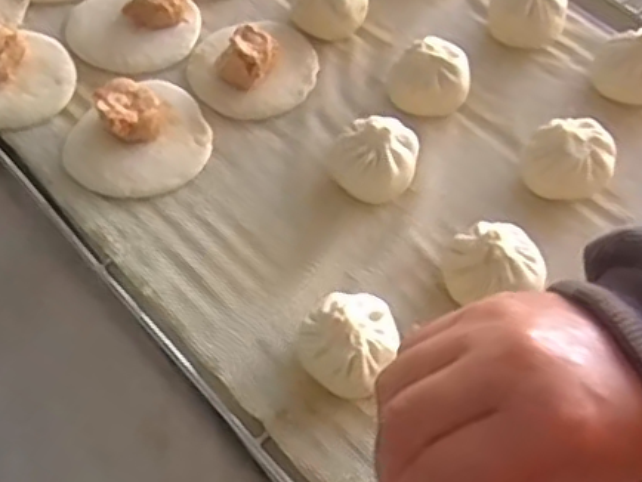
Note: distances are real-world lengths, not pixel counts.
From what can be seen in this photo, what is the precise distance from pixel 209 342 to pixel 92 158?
15.5 centimetres

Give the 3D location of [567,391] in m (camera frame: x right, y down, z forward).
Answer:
(0.078, 0.047, 0.264)

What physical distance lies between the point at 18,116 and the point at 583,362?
0.427 metres

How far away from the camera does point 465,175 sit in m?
0.540

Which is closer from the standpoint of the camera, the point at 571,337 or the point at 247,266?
the point at 571,337

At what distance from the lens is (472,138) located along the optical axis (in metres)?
0.559

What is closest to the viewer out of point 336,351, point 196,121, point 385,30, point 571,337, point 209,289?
point 571,337

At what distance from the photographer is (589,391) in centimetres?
26.4

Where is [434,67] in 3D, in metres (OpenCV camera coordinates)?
(0.075, -0.116, 0.543)

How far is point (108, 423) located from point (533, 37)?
39.5 centimetres

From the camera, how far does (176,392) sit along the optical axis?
492mm

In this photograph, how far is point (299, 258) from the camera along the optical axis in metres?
0.506

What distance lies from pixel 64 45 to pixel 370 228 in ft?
0.886

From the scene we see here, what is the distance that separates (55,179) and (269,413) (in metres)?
0.216

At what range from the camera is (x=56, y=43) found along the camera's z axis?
0.595 meters

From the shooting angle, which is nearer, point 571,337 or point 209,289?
point 571,337

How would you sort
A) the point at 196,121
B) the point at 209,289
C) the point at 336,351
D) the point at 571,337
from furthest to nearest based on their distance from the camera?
the point at 196,121 → the point at 209,289 → the point at 336,351 → the point at 571,337

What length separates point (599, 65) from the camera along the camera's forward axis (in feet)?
1.857

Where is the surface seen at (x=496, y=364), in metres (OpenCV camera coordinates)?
(0.057, 0.040, 0.272)

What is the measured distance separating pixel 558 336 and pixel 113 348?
30.8 cm

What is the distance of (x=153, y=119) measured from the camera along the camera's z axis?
1.754ft

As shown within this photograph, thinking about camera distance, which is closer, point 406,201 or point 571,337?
point 571,337

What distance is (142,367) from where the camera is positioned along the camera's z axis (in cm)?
49.9
